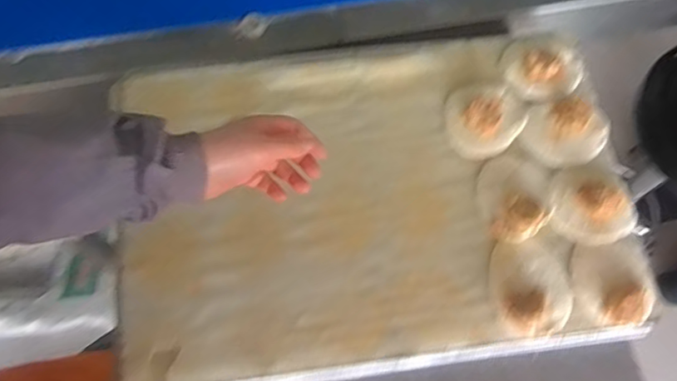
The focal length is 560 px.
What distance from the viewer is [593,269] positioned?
62.4 cm

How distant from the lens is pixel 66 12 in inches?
40.95

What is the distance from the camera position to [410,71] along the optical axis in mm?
713

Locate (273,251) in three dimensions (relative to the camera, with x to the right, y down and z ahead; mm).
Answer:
(-75, 71, 649)

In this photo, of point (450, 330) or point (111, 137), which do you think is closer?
point (111, 137)

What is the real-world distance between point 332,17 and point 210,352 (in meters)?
0.473

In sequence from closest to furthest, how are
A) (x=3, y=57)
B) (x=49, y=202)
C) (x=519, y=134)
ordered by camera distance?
(x=49, y=202)
(x=519, y=134)
(x=3, y=57)

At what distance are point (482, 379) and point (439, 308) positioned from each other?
11.8 centimetres

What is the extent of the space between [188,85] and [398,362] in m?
0.418

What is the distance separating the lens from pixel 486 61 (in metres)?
0.724

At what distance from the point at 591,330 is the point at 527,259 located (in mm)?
102

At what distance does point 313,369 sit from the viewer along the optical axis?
0.604m

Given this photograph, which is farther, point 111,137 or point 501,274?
point 501,274

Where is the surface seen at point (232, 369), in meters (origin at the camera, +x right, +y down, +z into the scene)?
(-0.114, 0.193, 0.606)

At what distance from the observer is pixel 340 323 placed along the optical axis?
61.8cm

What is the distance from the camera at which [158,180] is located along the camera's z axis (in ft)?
1.462

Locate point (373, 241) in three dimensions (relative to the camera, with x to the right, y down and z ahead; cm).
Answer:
(4.1, 6.0, 65.1)

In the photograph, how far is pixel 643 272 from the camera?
61.5cm

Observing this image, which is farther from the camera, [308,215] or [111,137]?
[308,215]

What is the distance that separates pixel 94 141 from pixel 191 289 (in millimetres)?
259

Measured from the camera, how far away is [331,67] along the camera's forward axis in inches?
28.36

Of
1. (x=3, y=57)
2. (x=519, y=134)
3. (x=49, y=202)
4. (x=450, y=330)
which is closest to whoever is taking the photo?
(x=49, y=202)

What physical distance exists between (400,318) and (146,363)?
275mm
